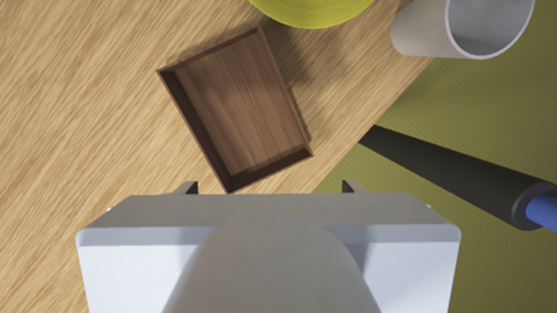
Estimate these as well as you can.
Closer to the TCP: the surface at (0, 247) or the tray at pixel (238, 109)? Tell me briefly. -> Closest is the tray at pixel (238, 109).
Within 2.9 cm, is the end effector aimed at the surface at (222, 177)? (Y/N) -> N
How far does the TCP still need to travel forward to reach the level of the cup at pixel (474, 12) in cm? Tell me briefly. -> 12.0 cm more.
Compute the distance along the gripper's forward axis from the finger tips to the surface at (222, 177). Report lengths in cm. Tell me briefly. -> 12.7 cm in the pointing direction.
What lateral correction lines the TCP up with the cup at pixel (474, 12) in cm? Tell me briefly. -> Roughly 22.0 cm to the right.
